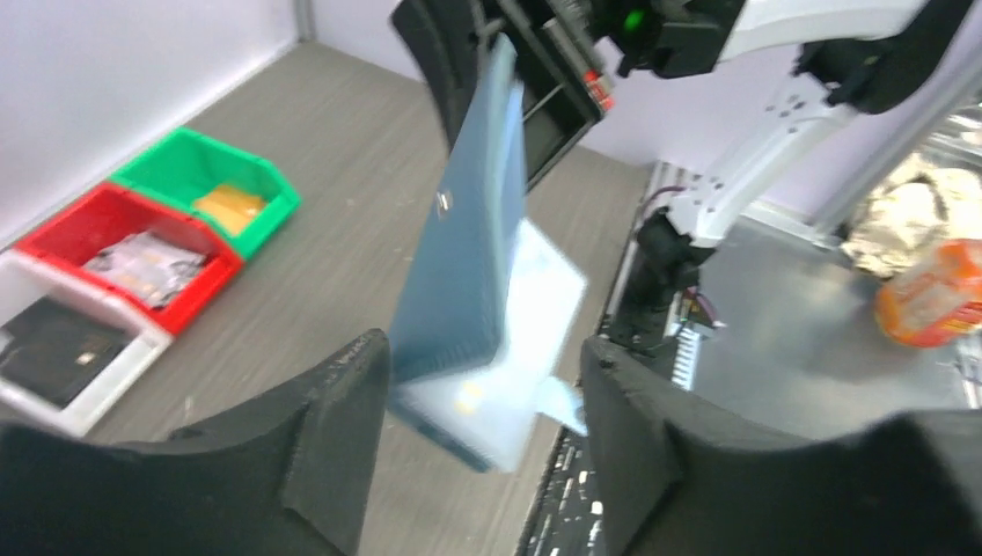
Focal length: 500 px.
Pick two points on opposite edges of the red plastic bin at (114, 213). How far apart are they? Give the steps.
Real span ≈ 18.7 cm
Edges: (64, 210), (216, 294)
Apparent span = √((216 - 64)² + (294 - 210)²) = 174 px
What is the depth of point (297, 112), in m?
0.830
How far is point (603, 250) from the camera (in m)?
0.751
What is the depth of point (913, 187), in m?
0.787
